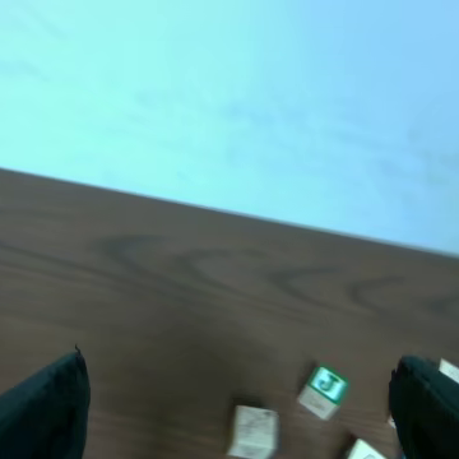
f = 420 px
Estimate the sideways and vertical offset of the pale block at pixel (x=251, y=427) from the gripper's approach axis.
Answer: 0.9 cm right / 21.1 cm down
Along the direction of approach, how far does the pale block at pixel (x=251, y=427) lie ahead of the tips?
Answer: ~15.4 cm
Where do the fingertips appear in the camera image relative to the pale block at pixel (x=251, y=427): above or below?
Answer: above
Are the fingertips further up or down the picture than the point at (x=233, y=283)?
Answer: down
